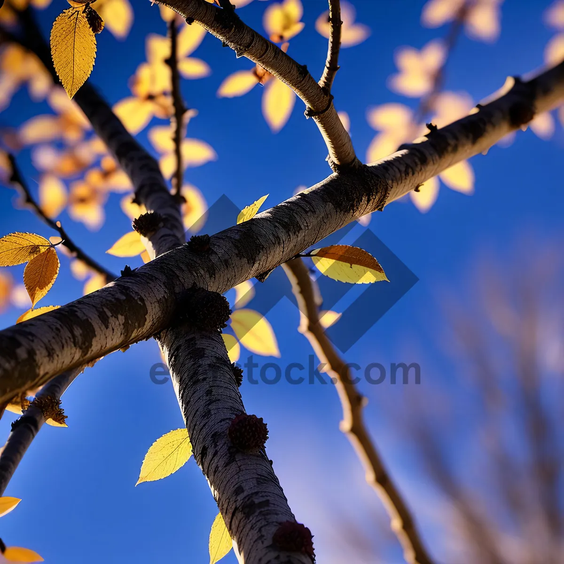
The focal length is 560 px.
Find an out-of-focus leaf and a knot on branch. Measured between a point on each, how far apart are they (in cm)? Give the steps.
Out-of-focus leaf: pixel (166, 456), depth ~ 33.9 cm
Knot on branch: pixel (204, 310), depth ~ 29.3 cm
Gap in the image plane ~ 9.5 cm
Depth gap = 33.9 - 29.3 = 4.6 cm
Distance = sqrt(gap in the image plane**2 + depth gap**2) = sqrt(9.5**2 + 4.6**2) = 10.6 cm
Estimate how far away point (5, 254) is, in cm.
31.6
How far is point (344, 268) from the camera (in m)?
0.39
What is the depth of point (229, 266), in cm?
32.1
